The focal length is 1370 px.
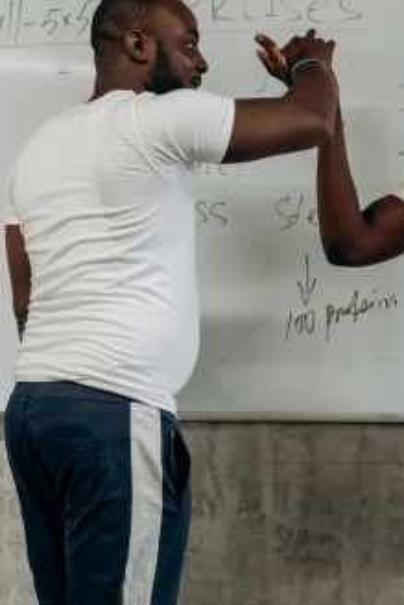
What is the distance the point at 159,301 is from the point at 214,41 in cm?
74

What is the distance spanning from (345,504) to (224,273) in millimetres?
520

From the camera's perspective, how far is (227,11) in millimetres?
2768

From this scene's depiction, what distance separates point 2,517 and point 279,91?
3.34 ft

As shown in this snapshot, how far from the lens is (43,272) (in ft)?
7.52

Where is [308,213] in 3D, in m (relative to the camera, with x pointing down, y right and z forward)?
(-0.18, 0.22, 2.75)

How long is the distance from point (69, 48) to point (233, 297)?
1.97 ft

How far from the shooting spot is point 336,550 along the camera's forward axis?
8.92ft

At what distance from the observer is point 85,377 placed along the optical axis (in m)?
2.19

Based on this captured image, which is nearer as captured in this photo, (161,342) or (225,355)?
(161,342)

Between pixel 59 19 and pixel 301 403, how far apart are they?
2.98 ft

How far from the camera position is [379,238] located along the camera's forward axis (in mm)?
2571

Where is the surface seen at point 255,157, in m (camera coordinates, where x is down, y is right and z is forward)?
(-0.23, 0.09, 2.21)

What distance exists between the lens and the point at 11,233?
251cm

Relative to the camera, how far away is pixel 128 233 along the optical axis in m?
2.23

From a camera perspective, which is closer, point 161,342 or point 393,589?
point 161,342

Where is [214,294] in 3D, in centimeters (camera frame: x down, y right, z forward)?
(-2, 3, 275)

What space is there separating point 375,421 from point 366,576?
0.31 metres

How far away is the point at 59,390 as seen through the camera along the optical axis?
2.20 m

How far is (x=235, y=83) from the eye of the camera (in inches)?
109

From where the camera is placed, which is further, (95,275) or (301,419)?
(301,419)
